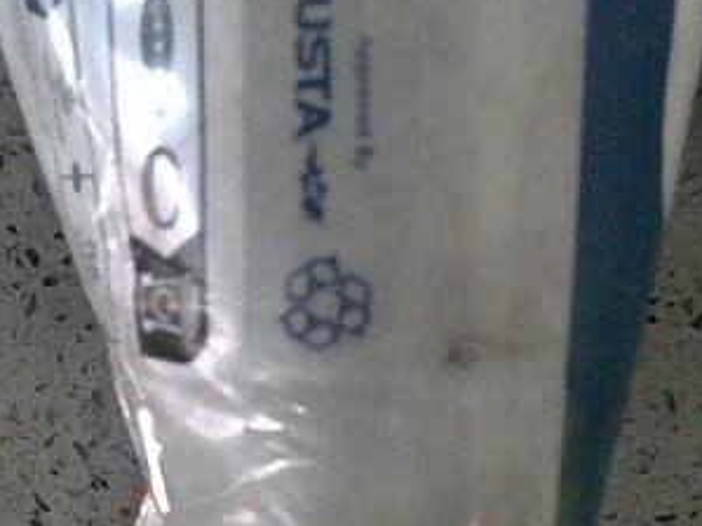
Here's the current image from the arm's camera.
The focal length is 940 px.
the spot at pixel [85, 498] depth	14.0 cm
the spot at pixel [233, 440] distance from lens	6.3 cm
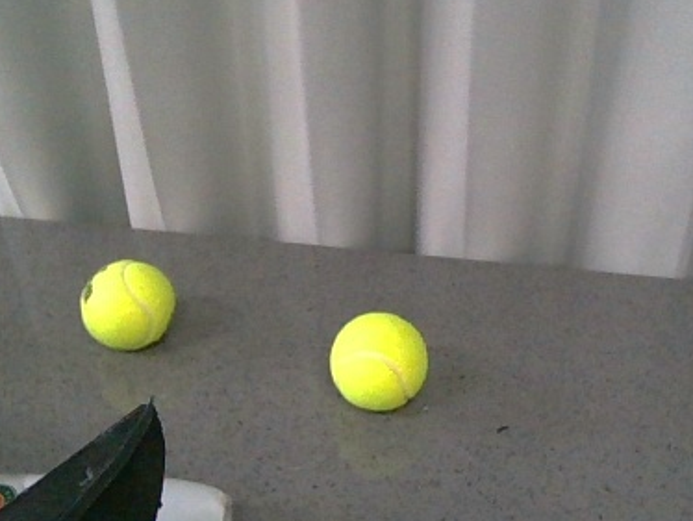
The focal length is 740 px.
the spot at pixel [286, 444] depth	49.5 cm
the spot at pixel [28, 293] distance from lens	65.5 cm
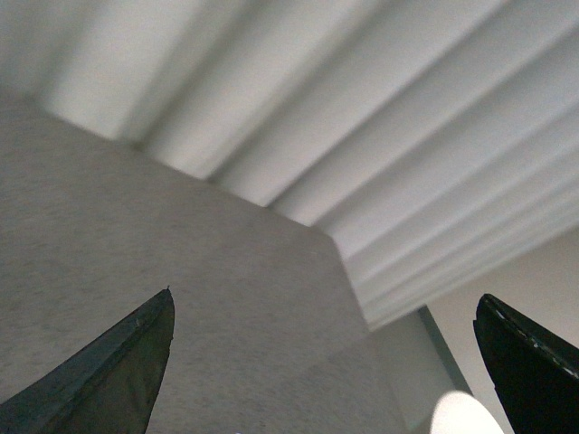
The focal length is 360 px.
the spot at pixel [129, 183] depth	52.9 cm
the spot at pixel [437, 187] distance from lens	74.4 cm
